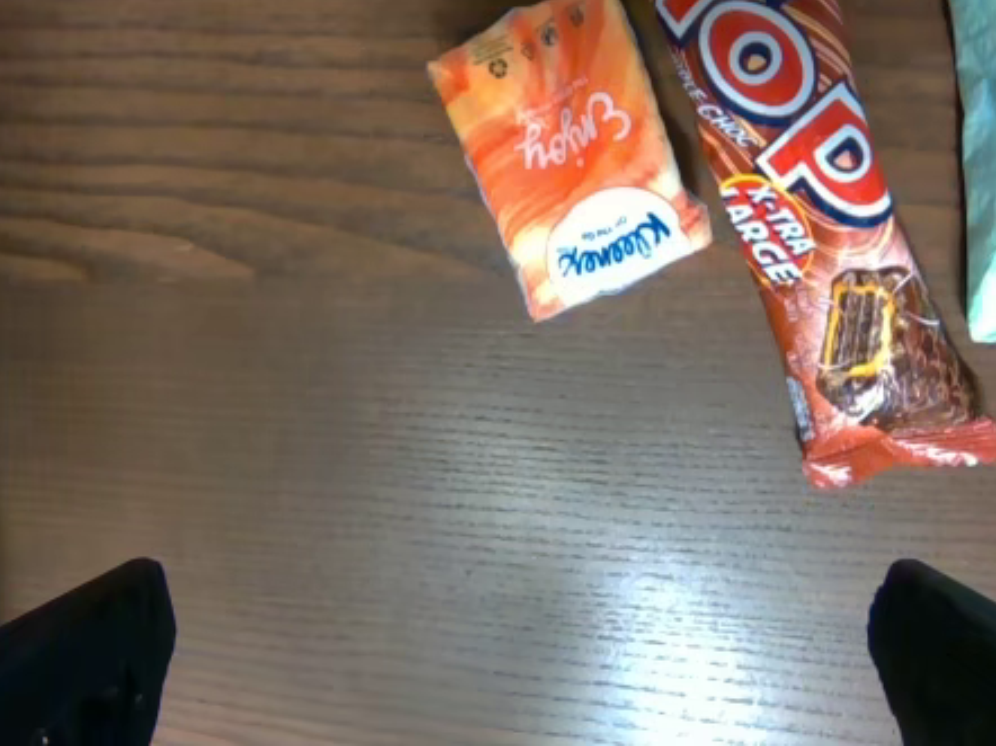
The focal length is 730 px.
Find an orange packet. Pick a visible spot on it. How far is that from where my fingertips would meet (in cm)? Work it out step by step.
Where the fingertips would meet: at (511, 600), depth ≈ 9.5 cm
Orange packet: at (546, 93), depth ≈ 18.3 cm
Forward = object depth - fingertip depth = 18.3 - 9.5 = 8.8 cm
Right of the fingertips ≈ 0.8 cm
Down from the fingertips ≈ -9.6 cm
Straight-line distance = √(forward² + right² + down²) = √(8.8² + 0.8² + (-9.6)²) = 13.0 cm
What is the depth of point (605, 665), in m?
0.242
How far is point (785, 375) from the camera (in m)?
0.216
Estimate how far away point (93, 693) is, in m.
0.081
